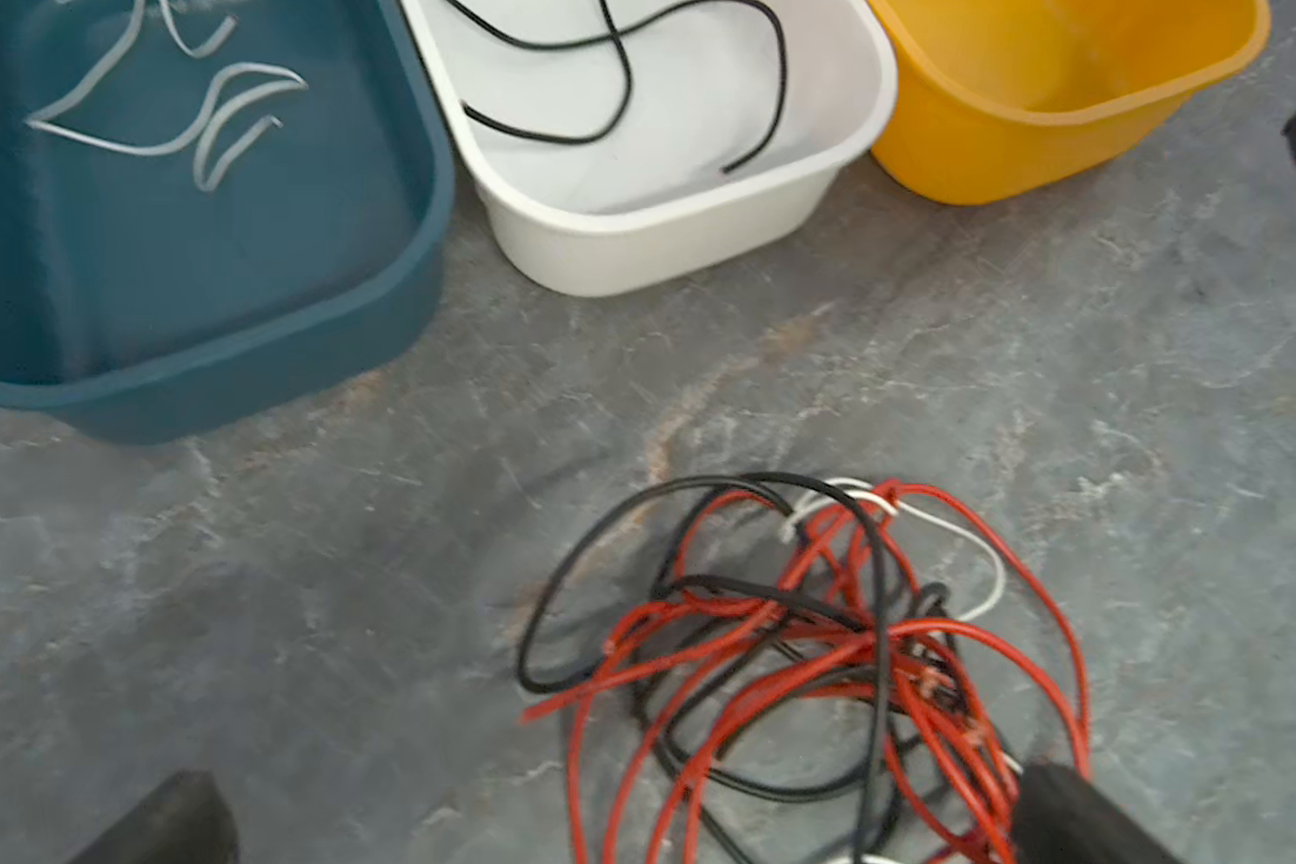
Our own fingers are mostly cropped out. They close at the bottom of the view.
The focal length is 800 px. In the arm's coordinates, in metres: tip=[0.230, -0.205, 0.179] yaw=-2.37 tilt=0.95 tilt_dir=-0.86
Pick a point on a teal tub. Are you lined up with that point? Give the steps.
Teal tub: at (193, 396)
Spot straight below the gripper: (555, 823)
Gap right in the image: about -0.115 m
Gap up in the image: about 0.112 m
Image right, in the arm's axes = (cos(yaw), sin(yaw)) = (cos(-2.37), sin(-2.37)) = (-0.717, -0.697)
Image up, in the arm's axes = (-sin(yaw), cos(yaw)) = (0.697, -0.717)
Move = gap right * image right + gap up * image up = -0.115 * (-0.717, -0.697) + 0.112 * (0.697, -0.717) = (0.161, 0.000) m
Goal = tip + move = (0.230, -0.205) + (0.161, 0.000) = (0.391, -0.205) m
Distance to move = sqrt(0.161^2 + 0.000^2) = 0.161 m
Lined up (within 0.02 m)? 0.161 >= 0.02, so no
